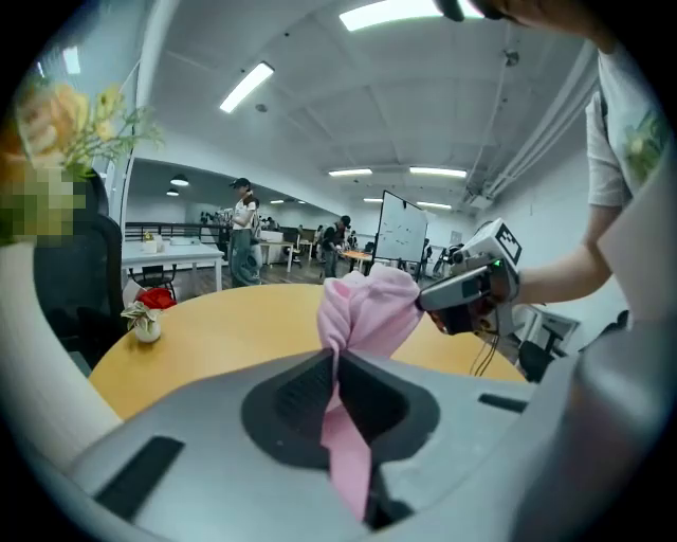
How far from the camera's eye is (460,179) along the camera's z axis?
3497mm

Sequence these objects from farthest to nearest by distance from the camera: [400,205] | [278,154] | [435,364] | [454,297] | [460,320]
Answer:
[278,154], [400,205], [435,364], [460,320], [454,297]

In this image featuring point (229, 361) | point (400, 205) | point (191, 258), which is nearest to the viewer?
point (229, 361)

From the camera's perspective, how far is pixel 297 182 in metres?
4.27

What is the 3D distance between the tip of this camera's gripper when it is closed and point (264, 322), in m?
0.38

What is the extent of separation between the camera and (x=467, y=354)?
344mm

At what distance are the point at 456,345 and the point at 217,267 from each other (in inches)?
66.11

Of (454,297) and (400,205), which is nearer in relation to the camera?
(454,297)

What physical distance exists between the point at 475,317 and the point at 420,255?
8.902ft

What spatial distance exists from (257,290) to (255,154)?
4051 millimetres

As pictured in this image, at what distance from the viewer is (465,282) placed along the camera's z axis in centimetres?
14.7

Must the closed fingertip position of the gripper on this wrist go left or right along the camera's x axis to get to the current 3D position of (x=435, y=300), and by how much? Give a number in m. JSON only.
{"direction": "right", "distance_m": 0.098}

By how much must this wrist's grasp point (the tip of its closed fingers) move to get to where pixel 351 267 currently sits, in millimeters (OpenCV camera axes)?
(321, -121, 3106)

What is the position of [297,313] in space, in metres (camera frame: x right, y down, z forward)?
(-0.121, 0.139, 0.494)

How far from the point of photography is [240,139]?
2610 mm

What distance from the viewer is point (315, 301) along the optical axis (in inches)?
24.32

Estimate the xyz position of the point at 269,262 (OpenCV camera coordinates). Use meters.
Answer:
(-1.840, -0.240, 4.233)

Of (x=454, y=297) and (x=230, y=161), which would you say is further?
(x=230, y=161)

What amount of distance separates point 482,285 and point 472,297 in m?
0.03

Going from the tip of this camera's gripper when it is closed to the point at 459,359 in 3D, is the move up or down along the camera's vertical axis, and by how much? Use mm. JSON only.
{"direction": "down", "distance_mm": 181}

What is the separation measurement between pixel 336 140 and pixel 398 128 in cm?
154.9

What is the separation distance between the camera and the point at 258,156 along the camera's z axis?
312.9 centimetres

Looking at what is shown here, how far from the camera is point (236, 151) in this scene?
2.69 metres

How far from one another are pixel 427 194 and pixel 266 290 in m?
6.14

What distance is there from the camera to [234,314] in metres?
0.42

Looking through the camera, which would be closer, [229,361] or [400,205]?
[229,361]

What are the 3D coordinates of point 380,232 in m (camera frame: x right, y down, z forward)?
(0.570, -0.488, 1.956)
